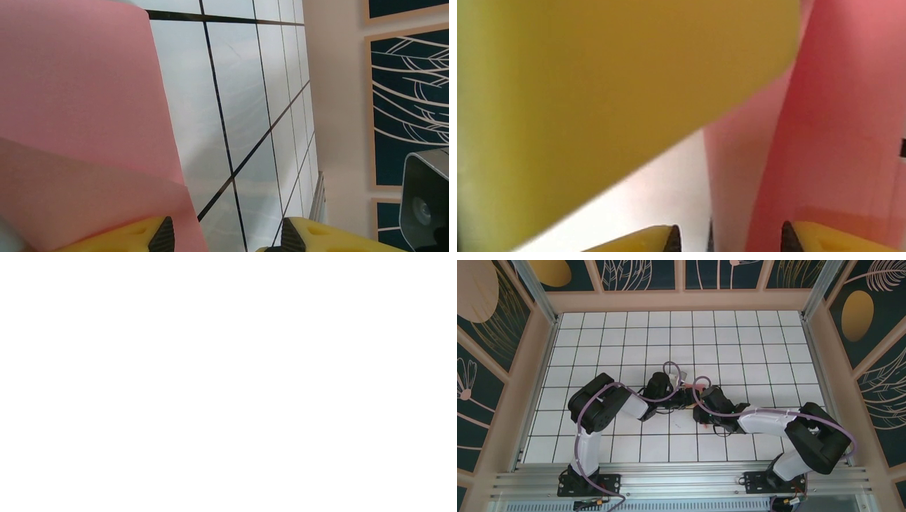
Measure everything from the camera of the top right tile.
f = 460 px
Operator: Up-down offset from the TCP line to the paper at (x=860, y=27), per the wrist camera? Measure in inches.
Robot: Up: 1.5 inches.
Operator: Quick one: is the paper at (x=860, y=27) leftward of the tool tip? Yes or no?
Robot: No.
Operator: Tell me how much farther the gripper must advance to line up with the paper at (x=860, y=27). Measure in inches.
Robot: 1.1 inches.
